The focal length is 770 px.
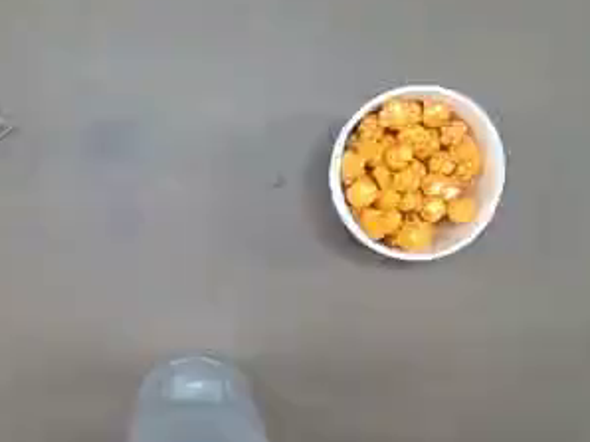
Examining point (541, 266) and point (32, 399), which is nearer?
point (32, 399)

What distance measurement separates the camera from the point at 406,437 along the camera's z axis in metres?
0.610

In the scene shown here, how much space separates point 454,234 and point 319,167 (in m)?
0.113

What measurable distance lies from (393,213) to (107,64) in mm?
235

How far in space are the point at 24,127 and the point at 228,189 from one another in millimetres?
160

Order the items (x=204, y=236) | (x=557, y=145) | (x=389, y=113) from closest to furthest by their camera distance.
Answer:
1. (x=389, y=113)
2. (x=204, y=236)
3. (x=557, y=145)

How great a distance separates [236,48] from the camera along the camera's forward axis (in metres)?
0.588

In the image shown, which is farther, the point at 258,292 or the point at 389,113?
the point at 258,292

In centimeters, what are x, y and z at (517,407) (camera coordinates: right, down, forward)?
(17.4, 14.9, 62.3)

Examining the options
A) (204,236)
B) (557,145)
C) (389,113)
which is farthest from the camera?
(557,145)

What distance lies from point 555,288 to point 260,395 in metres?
0.242

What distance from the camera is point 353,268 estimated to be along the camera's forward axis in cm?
60.3

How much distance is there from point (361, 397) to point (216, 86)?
26.4 cm

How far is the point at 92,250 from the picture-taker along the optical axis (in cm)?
57.4

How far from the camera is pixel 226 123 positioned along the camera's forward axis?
23.14 inches

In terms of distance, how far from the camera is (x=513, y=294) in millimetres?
621

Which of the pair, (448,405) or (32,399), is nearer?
(32,399)

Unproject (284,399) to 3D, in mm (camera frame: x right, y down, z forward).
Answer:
(-9, 140, 596)

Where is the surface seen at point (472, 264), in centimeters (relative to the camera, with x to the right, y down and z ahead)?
(13.4, 3.6, 61.6)

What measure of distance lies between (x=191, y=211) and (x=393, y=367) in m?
0.199

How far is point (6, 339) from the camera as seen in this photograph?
564 millimetres

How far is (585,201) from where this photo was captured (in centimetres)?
62.7

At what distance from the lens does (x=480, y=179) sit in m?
0.559
